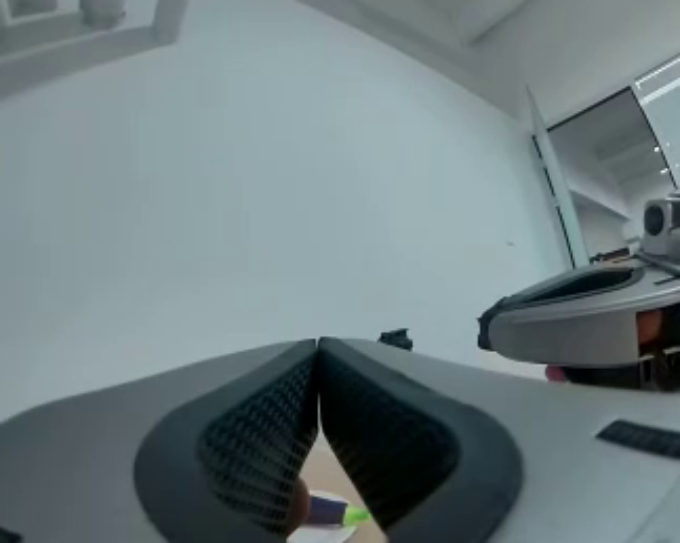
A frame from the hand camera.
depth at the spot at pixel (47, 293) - 23 in
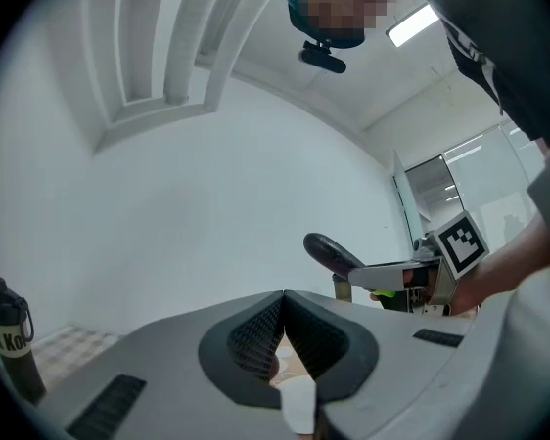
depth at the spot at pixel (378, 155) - 76 in
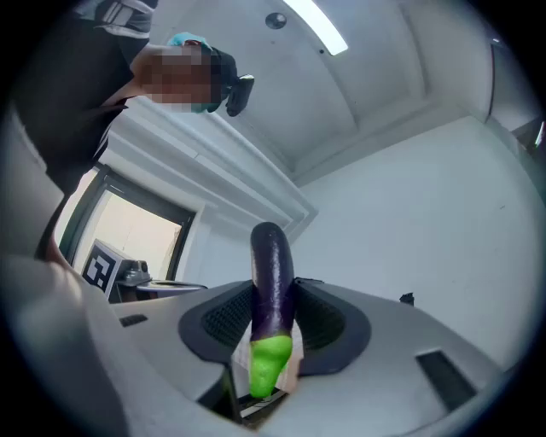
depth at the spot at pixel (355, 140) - 46 in
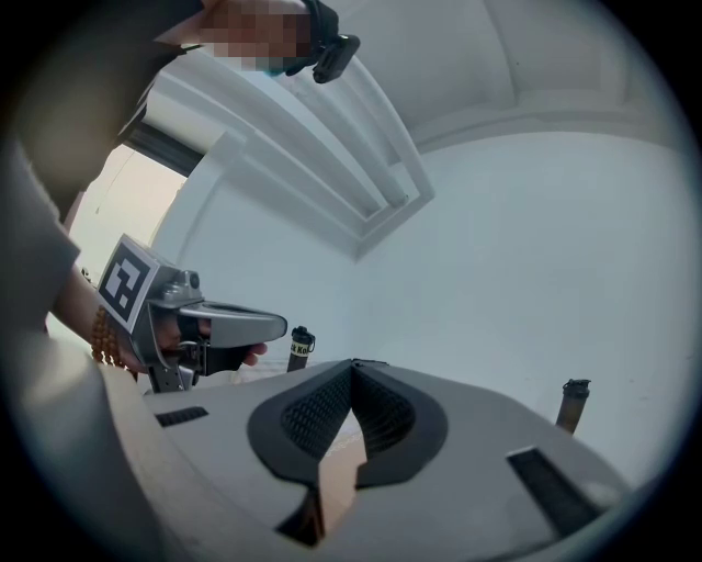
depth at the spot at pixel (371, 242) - 46 in
